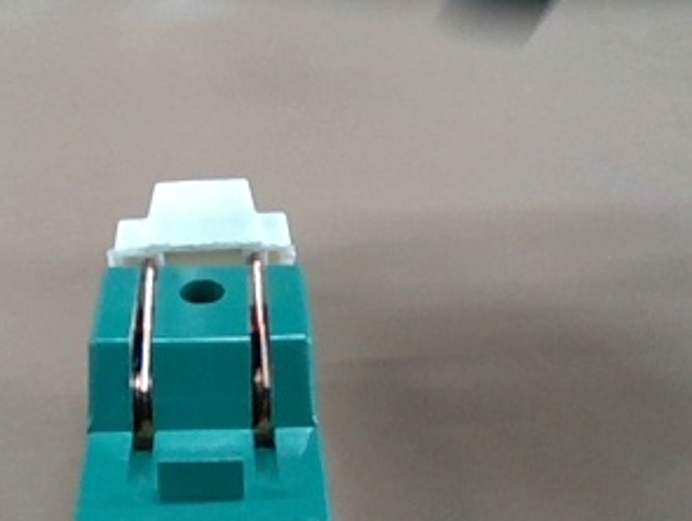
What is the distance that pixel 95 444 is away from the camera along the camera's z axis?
0.153m

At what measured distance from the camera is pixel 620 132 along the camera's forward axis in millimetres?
367

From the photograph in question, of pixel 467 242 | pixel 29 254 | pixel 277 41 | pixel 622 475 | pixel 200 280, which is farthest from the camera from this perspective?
pixel 277 41

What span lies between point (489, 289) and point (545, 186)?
0.073m

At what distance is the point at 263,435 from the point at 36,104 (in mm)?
257

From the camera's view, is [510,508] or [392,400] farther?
[392,400]

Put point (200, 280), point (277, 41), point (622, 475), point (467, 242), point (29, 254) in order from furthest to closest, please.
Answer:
point (277, 41) → point (467, 242) → point (29, 254) → point (622, 475) → point (200, 280)

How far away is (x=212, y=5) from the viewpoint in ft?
1.625

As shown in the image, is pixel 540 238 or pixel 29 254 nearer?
pixel 29 254

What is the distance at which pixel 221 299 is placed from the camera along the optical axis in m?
0.167

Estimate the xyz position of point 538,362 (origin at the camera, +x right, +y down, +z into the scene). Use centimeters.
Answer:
(4.8, 2.6, 23.5)

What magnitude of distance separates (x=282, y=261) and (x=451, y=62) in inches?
10.56

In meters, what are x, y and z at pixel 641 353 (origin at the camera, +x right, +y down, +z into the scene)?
(0.075, 0.024, 0.241)

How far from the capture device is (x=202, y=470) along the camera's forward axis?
14.4 cm

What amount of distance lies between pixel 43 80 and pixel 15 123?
4.6cm

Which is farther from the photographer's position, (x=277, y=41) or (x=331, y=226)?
(x=277, y=41)

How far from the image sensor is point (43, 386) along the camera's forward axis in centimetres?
21.4

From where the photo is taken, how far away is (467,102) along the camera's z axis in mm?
388

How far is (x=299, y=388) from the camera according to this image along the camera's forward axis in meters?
0.160

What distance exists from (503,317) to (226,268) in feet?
0.328

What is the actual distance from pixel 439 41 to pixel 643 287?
226 mm

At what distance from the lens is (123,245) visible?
0.184m

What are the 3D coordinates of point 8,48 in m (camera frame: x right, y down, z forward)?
(-0.162, -0.102, 0.427)
